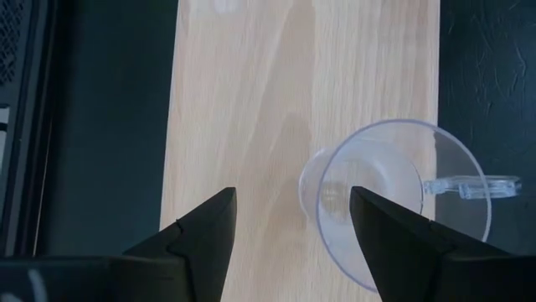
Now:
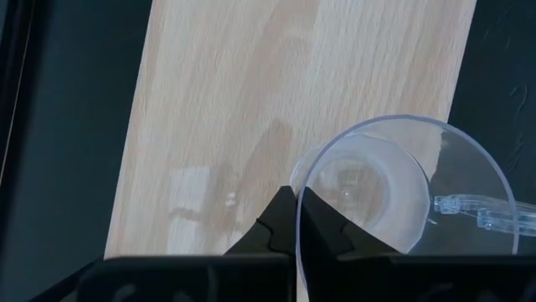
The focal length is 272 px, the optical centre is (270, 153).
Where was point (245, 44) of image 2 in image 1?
[245, 255]
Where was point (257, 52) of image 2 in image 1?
[257, 260]
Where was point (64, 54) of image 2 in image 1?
[72, 253]
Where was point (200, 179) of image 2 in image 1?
out of view
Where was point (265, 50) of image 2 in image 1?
[263, 258]
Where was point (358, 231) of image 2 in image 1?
on the gripper
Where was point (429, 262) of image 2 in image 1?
on the gripper
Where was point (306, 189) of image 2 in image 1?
on the gripper
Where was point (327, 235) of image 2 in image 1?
on the gripper
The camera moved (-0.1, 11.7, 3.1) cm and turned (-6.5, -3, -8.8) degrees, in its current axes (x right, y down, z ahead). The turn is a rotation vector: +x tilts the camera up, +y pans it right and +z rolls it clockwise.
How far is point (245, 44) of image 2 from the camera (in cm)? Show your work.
Same point in image 1: (245, 255)
Lens distortion: small
With the camera's turn undone = (245, 255) rotated by (6.5, 3, 8.8) degrees = (247, 217)
Shift in y = 217 - 44 = 173 px
Pixels from centre = 217 - 153 = 64 px
Depth = (focal length · move down - pixels from centre · move ahead) / shift = (272 · 11.7 - 64 · 3.1) / 173 = (3182.4 - 198.4) / 173 = 2984 / 173 = 17.2 cm
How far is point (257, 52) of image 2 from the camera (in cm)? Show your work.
Same point in image 1: (257, 260)
Lens distortion: small
With the camera's turn undone = (257, 260) rotated by (6.5, 3, 8.8) degrees = (258, 224)
Shift in y = 224 - 52 = 172 px
Pixels from centre = 224 - 153 = 71 px
Depth = (focal length · move down - pixels from centre · move ahead) / shift = (272 · 11.7 - 71 · 3.1) / 172 = (3182.4 - 220.1) / 172 = 2962.3 / 172 = 17.2 cm
